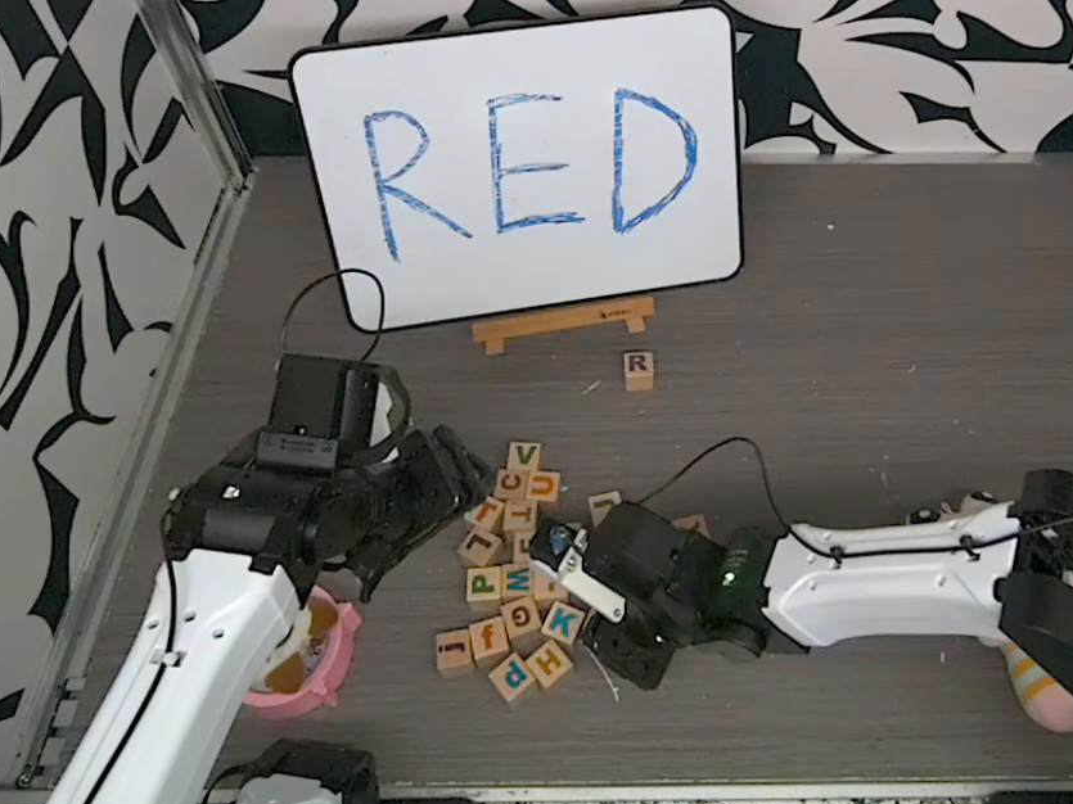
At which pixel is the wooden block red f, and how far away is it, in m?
(488, 637), 0.836 m
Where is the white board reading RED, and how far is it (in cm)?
(496, 172), 95.3 cm
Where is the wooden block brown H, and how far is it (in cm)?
(548, 664), 81.9 cm
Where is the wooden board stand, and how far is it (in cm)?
(494, 333), 101.5 cm
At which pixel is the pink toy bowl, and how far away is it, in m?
(306, 668), 0.800 m
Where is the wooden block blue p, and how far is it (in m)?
(510, 677), 0.816 m
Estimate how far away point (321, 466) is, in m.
0.596
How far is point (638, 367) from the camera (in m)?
1.010
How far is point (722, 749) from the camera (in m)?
0.809
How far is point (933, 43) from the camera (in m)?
1.147
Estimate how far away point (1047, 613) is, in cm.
47.0
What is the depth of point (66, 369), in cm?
93.2
